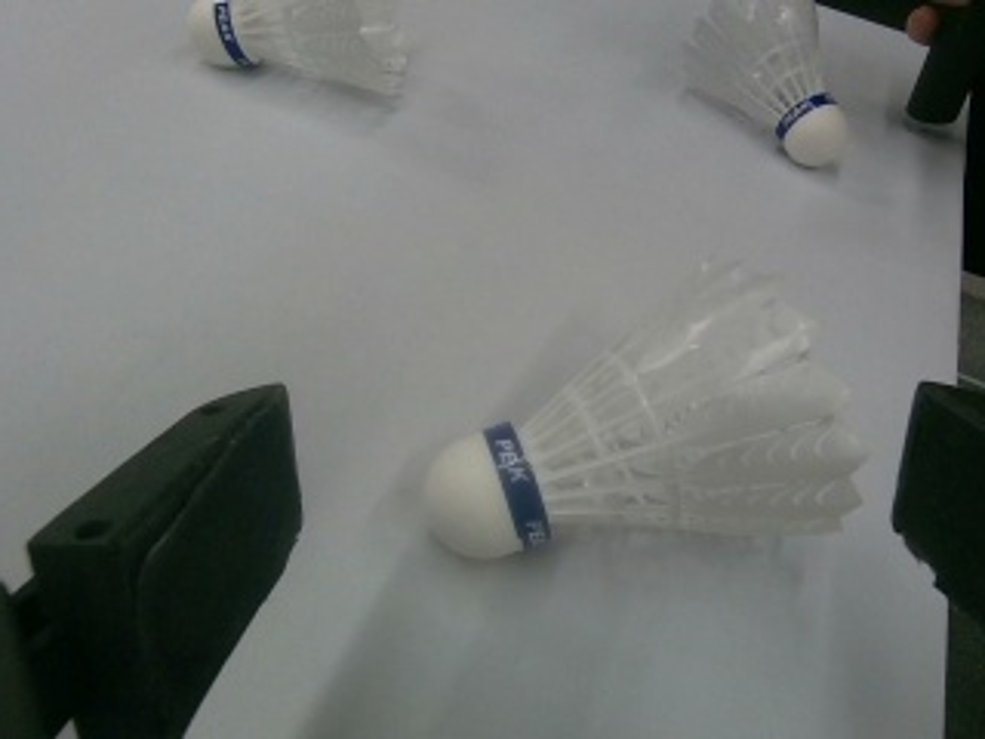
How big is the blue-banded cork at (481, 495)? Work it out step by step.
Real size ≈ 2.4 cm
Opposite edges: (463, 440), (502, 556)
Size in the image = √((502 − 463)² + (556 − 440)²) = 122 px
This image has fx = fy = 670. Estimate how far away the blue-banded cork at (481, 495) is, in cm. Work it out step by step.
Depth = focal length × real size / size in the image = 670 × 2.4 / 122 = 13.2 cm
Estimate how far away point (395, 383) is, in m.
0.17
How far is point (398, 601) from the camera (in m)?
0.14
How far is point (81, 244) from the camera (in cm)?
19.0
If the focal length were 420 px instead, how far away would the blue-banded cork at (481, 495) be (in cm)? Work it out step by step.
Depth = focal length × real size / size in the image = 420 × 2.4 / 122 = 8.3 cm
